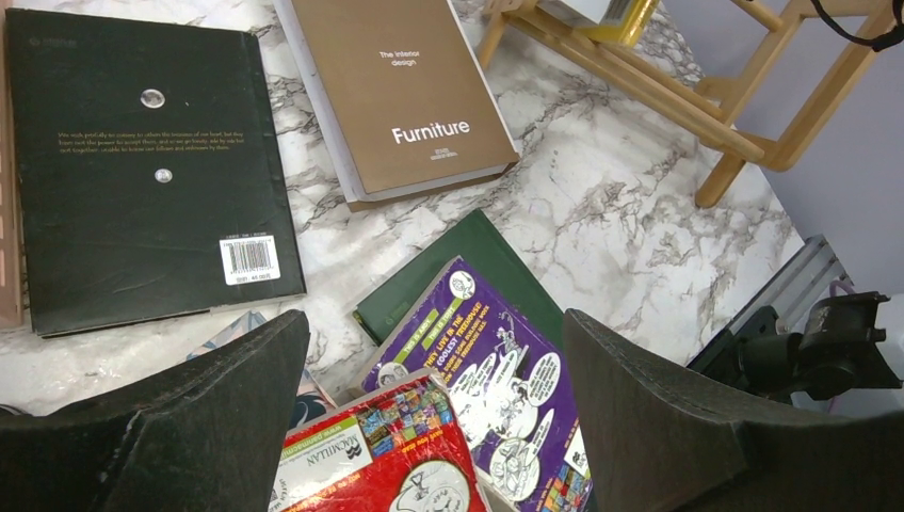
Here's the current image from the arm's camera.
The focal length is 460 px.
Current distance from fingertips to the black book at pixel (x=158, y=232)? 23.9 cm
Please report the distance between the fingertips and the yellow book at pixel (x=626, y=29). 37.4 cm
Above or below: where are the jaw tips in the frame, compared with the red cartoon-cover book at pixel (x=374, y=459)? above
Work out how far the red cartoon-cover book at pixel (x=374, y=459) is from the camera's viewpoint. 25.9 cm
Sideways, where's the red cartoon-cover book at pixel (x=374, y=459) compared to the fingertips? 3.9 cm to the left
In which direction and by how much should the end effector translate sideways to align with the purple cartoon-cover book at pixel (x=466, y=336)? 1.5 cm to the right
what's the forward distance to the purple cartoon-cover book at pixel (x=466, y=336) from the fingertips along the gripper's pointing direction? 10.0 cm
